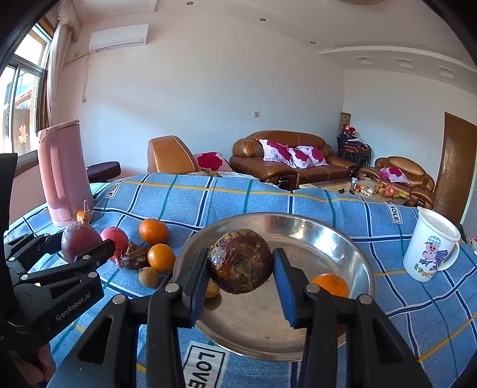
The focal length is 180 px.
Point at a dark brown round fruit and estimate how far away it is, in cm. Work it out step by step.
Location: (240, 261)
Endpoints: (236, 229), (245, 293)
Size in pixels = √((245 − 236)² + (293 − 229)²) = 65 px
Real size ≈ 3.9 cm
Distance = focal length × real size / size in pixels = 180 × 3.9 / 65 = 10.8 cm
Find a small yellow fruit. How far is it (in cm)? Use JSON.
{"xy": [212, 291], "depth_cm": 18.0}
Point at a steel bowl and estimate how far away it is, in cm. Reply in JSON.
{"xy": [352, 248], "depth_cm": 21.3}
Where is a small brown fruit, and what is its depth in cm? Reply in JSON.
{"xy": [148, 277], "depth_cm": 18.4}
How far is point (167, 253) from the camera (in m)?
0.213
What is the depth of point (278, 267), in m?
0.097
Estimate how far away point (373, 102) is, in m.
2.793
